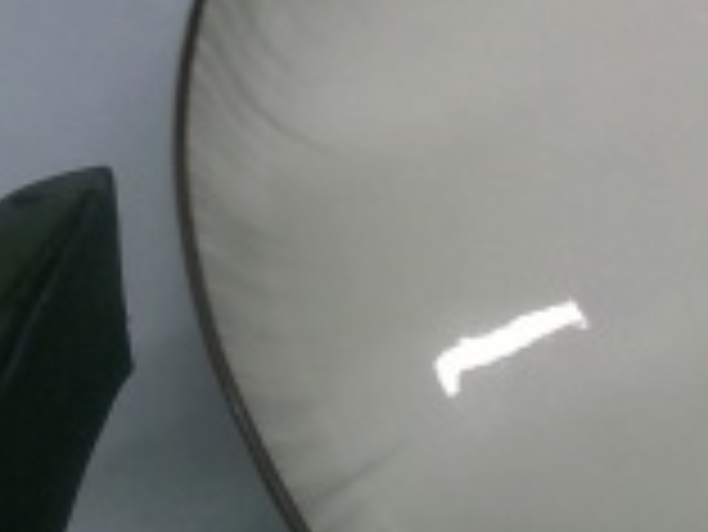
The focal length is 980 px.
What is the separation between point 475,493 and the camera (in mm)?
139

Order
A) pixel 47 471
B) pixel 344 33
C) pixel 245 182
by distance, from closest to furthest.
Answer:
1. pixel 47 471
2. pixel 245 182
3. pixel 344 33

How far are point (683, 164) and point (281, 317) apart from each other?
0.08 metres

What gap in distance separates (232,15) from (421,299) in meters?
0.05

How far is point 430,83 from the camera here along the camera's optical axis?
0.16 m

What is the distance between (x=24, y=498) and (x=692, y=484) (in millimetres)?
105

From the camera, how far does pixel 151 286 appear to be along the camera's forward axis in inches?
5.43

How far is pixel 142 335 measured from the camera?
0.443 feet

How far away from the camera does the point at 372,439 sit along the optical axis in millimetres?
138

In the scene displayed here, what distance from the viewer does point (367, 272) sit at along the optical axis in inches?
5.78

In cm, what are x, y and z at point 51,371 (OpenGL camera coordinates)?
(-2.5, -0.9, -8.1)

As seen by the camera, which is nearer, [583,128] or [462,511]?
[462,511]

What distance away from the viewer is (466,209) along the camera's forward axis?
15.7 centimetres

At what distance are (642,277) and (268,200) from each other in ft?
0.21

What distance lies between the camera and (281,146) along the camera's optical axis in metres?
0.14

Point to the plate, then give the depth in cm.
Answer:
(647, 169), 17.1 cm

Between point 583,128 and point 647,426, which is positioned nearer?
point 647,426

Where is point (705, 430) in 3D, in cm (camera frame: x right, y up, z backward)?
(5.4, -2.5, -15.3)
